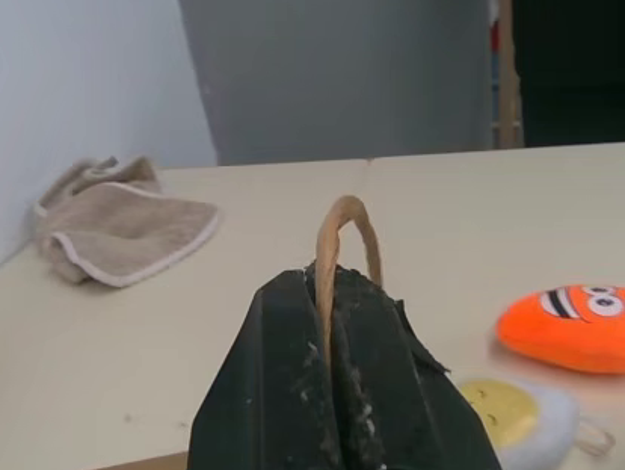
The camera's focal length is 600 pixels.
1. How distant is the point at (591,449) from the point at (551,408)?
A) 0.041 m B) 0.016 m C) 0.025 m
A)
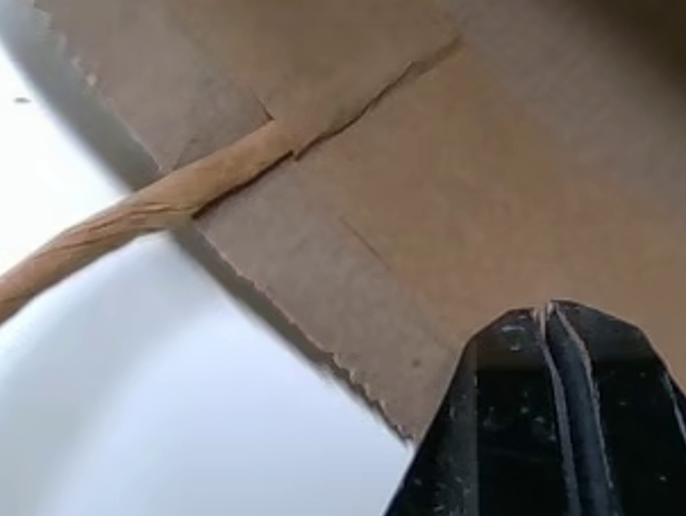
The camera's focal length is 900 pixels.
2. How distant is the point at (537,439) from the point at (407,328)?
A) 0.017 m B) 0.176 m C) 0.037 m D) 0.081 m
C)
